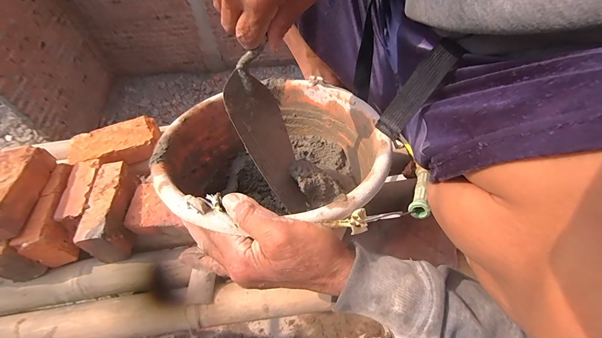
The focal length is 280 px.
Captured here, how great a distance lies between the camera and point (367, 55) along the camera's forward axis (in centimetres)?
37.4

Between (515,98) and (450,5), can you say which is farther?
(450,5)

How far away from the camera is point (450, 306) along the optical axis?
0.219m

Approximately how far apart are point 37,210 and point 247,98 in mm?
380

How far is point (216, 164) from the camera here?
0.432m

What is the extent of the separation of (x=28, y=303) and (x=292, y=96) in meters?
0.508

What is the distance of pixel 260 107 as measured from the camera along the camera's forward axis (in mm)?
311

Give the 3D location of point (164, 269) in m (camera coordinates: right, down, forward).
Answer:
(-0.218, 0.161, 0.447)

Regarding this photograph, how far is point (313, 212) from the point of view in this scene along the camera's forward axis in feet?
0.828

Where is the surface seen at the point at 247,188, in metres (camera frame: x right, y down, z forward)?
(-0.087, 0.031, 0.454)

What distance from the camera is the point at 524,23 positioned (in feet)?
0.487

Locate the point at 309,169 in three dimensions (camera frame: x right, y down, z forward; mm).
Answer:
(9, 0, 325)

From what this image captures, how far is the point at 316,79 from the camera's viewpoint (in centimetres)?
40.6

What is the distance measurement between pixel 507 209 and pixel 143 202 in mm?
491

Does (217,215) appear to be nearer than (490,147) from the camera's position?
No

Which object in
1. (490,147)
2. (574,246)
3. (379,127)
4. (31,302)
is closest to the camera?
(574,246)

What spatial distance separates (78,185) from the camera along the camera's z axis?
0.453 m

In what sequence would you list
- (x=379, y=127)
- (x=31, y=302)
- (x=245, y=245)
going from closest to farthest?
(x=245, y=245) → (x=379, y=127) → (x=31, y=302)

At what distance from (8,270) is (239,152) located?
0.364 m

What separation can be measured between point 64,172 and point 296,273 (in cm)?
47.2

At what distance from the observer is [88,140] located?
0.534 m

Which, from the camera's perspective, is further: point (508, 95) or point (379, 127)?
point (379, 127)

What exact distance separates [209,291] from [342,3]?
17.87 inches
